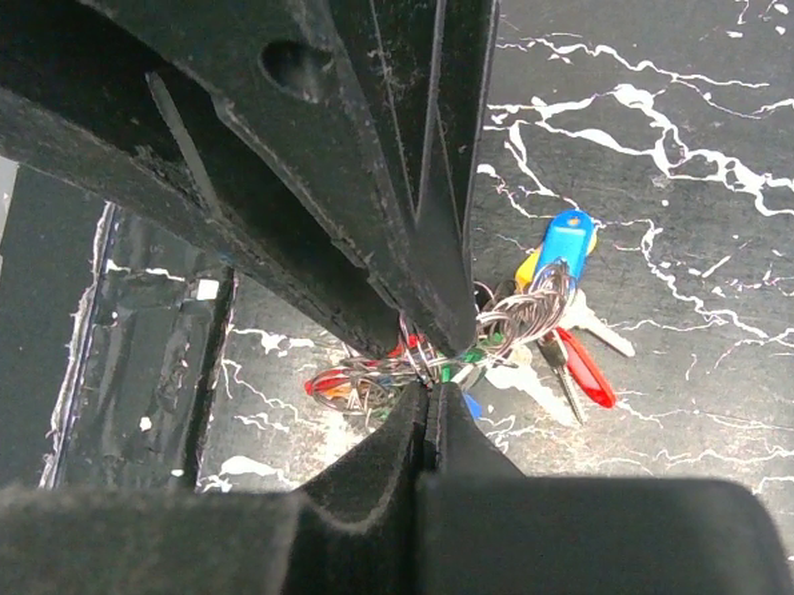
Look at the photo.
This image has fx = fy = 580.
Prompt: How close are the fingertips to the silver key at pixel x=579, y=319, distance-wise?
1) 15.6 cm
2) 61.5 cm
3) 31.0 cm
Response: 1) 15.6 cm

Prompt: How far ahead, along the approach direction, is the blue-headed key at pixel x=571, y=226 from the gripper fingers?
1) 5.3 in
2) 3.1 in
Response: 1) 5.3 in

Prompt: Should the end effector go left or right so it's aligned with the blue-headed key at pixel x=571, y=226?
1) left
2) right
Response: 2) right

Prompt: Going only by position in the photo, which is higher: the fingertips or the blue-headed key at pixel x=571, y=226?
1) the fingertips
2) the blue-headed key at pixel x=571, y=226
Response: 2) the blue-headed key at pixel x=571, y=226

